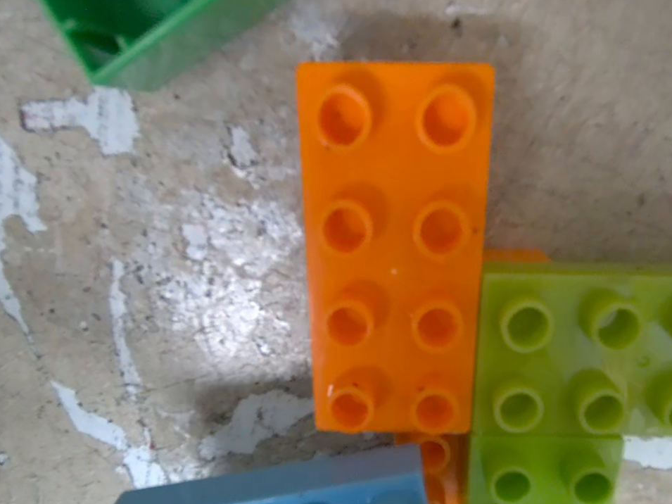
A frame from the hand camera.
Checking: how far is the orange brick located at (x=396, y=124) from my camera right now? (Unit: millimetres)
77 millimetres.
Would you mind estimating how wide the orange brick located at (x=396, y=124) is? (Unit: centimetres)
3.1 centimetres.
